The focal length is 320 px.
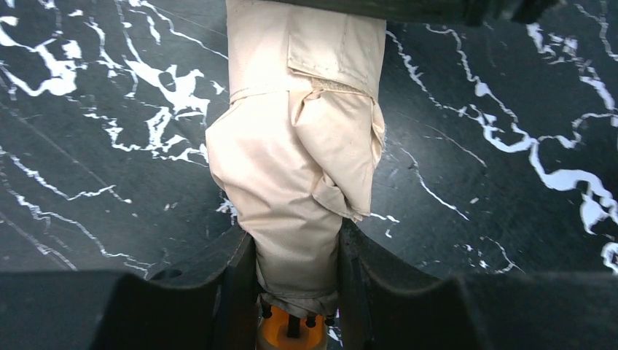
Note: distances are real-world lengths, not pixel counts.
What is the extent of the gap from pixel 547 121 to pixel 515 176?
0.03m

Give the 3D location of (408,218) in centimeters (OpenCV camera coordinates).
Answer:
(5.4, 2.1, 16.3)

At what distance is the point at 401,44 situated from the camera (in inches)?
5.99

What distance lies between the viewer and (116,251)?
0.15 m

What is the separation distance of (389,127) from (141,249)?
0.13 metres

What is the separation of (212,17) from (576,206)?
0.21m

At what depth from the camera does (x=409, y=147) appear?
159mm

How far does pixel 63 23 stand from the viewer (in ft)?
0.44

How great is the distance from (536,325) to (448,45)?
0.511 ft

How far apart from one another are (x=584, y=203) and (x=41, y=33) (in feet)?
0.93

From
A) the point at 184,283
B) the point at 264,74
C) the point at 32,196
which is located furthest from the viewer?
the point at 32,196

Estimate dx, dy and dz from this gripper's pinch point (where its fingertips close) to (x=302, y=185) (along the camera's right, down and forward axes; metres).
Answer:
(0.002, -0.015, -0.044)

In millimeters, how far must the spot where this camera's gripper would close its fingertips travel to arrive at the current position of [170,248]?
63

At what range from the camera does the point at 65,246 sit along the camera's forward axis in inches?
5.70

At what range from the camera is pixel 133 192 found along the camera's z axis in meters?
0.15

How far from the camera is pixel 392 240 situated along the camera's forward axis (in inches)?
6.43

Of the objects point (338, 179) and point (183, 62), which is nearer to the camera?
point (338, 179)

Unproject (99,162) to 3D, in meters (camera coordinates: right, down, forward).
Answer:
(-0.093, -0.007, 0.142)

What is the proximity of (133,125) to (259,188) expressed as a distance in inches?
3.04

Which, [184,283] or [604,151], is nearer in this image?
[184,283]

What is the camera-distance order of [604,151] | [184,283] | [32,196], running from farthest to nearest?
[604,151], [32,196], [184,283]

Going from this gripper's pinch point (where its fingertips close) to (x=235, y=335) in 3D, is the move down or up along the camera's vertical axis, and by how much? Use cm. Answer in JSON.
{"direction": "down", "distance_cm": 2.3}

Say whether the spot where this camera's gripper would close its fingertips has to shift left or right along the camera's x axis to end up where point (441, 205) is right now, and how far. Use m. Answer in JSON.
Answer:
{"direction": "right", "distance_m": 0.074}

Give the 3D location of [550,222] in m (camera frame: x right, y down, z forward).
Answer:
(0.137, 0.024, 0.173)

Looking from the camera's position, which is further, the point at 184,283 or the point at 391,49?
the point at 391,49

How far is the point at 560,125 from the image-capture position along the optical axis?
0.547 feet

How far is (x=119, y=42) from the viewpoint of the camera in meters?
0.14
